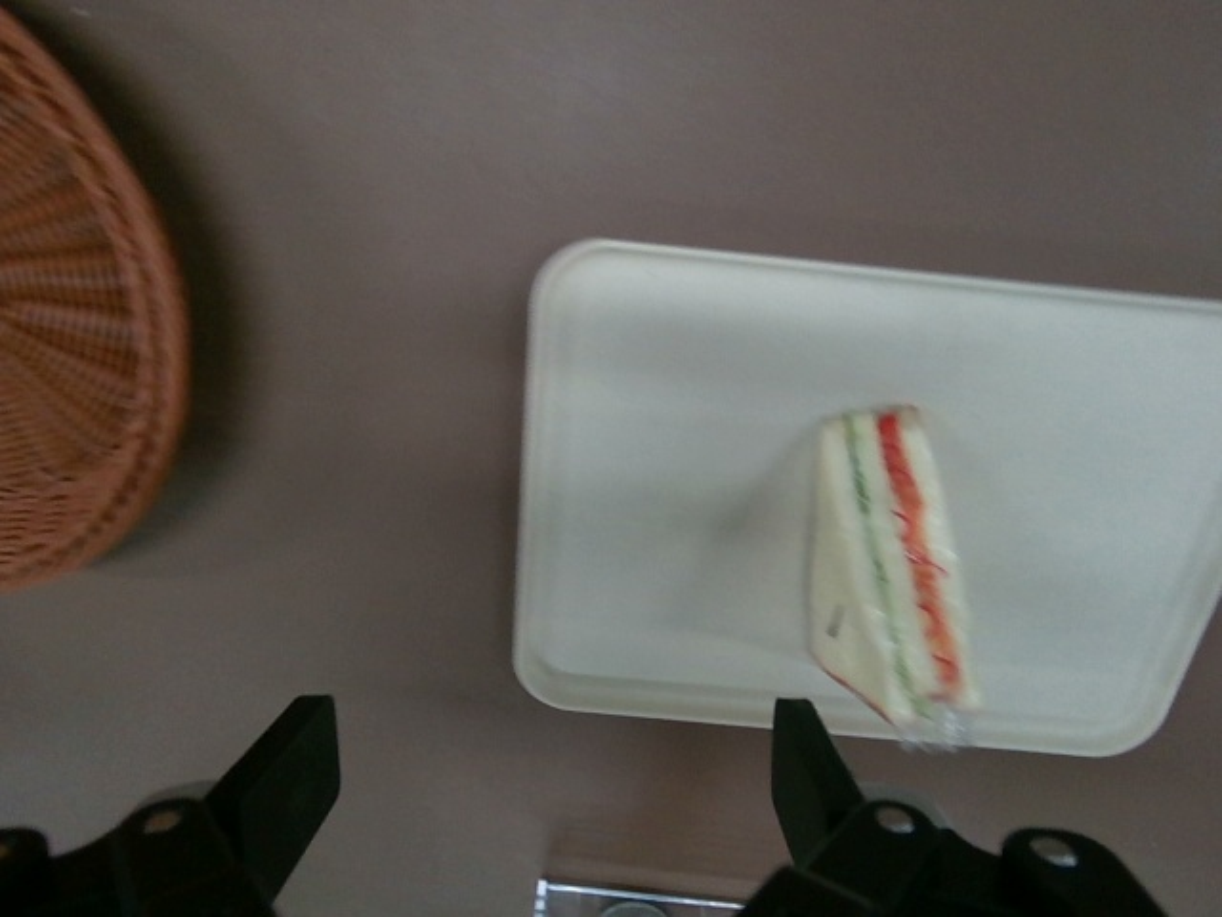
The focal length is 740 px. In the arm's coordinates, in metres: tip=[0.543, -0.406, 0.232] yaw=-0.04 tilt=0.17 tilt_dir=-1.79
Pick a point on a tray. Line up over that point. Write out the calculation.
Tray: pixel (684, 377)
Where the gripper would land: (602, 423)
Error right in the image ≈ 0.041 m
Error up in the image ≈ 0.025 m
Image right, in the arm's axes = (cos(yaw), sin(yaw)) = (cos(-0.04), sin(-0.04)) = (0.999, -0.040)
Image up, in the arm's axes = (-sin(yaw), cos(yaw)) = (0.040, 0.999)
Move = error right × image right + error up × image up = 0.041 × (0.999, -0.040) + 0.025 × (0.040, 0.999) = (0.042, 0.023) m
Target = tip + move = (0.543, -0.406) + (0.042, 0.023) = (0.585, -0.383) m
Length of the move = √(0.042² + 0.023²) = 0.048 m
Lined up to begin with (within 0.02 m)? 0.048 ≥ 0.02, so no
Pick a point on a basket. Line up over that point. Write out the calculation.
Basket: pixel (90, 291)
Where the gripper would land: (602, 423)
Error right in the image ≈ -0.242 m
Error up in the image ≈ 0.071 m
Image right, in the arm's axes = (cos(yaw), sin(yaw)) = (cos(-0.04), sin(-0.04)) = (0.999, -0.040)
Image up, in the arm's axes = (-sin(yaw), cos(yaw)) = (0.040, 0.999)
Move = error right × image right + error up × image up = -0.242 × (0.999, -0.040) + 0.071 × (0.040, 0.999) = (-0.239, 0.081) m
Target = tip + move = (0.543, -0.406) + (-0.239, 0.081) = (0.304, -0.325) m
Length of the move = √((-0.239)² + 0.081²) = 0.252 m
Lined up to begin with (within 0.02 m)? 0.252 ≥ 0.02, so no
